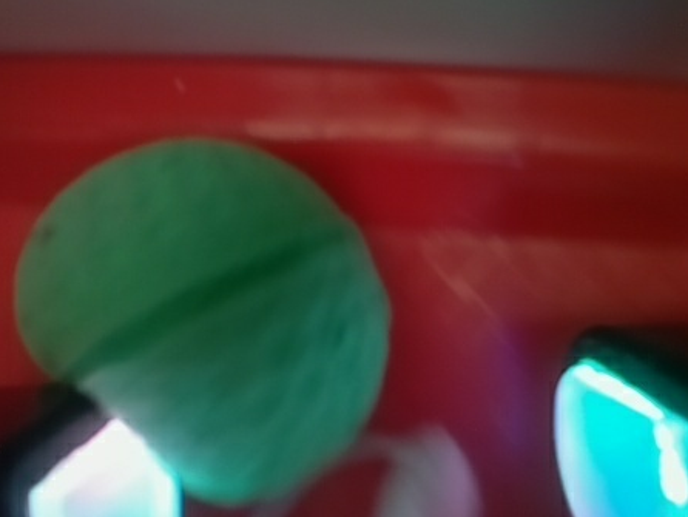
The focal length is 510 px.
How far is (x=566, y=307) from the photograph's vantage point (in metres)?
0.072

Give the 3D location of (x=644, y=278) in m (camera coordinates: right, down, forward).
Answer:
(0.044, 0.003, 0.071)

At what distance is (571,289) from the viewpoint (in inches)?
2.83

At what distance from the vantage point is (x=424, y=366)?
0.072 meters

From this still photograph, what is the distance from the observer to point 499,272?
0.237ft

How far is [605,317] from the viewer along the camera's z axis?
0.072m

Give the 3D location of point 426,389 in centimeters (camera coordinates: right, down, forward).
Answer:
(1.2, 1.8, 7.2)

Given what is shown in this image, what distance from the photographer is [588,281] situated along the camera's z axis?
7.2 cm

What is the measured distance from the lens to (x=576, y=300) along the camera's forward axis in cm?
7.2

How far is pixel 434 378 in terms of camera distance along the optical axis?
72mm

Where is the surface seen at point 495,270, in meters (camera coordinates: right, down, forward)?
(0.022, 0.002, 0.072)

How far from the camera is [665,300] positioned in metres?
0.071
